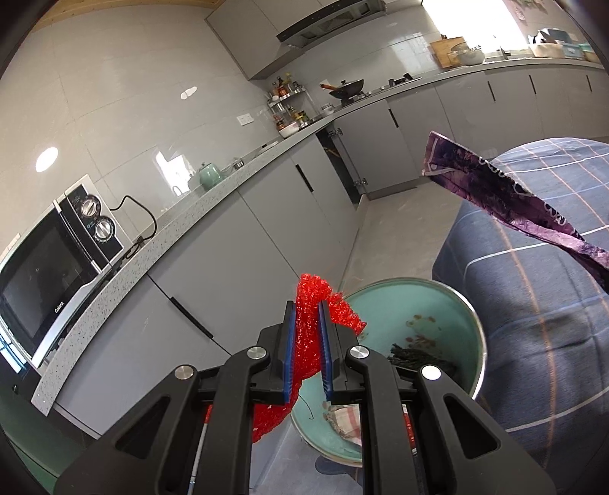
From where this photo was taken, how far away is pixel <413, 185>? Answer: Depth: 167.1 cm.
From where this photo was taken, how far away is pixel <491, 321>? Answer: Depth: 15.5 cm.
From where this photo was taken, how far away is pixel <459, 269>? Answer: Depth: 24.5 cm.
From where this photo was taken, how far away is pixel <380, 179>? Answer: Depth: 174.0 cm.
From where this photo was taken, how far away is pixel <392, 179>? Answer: Depth: 170.2 cm.
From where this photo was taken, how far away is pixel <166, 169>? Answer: Depth: 105.9 cm.
